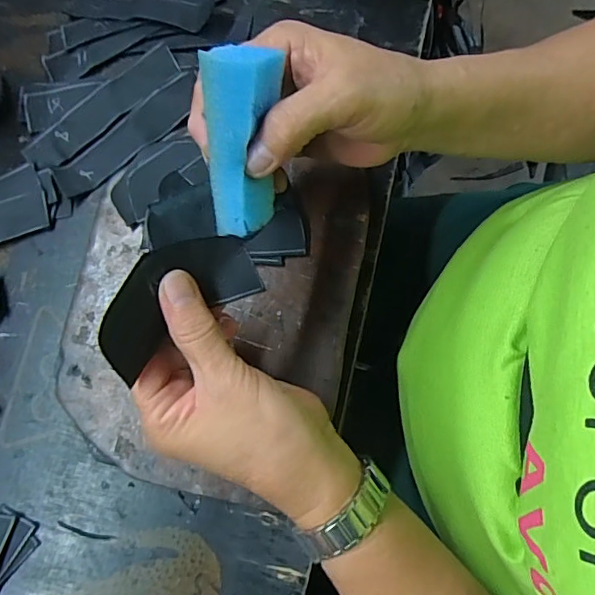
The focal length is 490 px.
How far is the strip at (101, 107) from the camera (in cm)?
35.3
